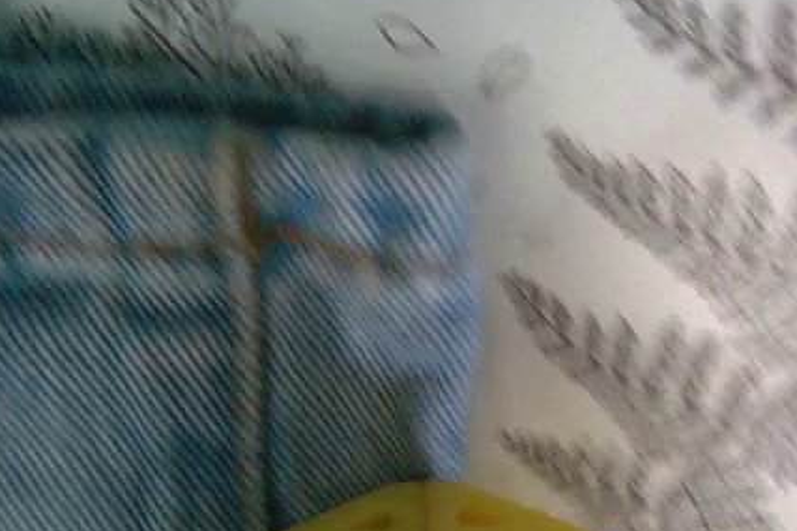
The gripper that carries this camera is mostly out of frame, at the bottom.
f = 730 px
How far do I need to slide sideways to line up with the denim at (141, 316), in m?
0.035 to the left
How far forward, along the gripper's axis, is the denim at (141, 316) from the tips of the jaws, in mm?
7
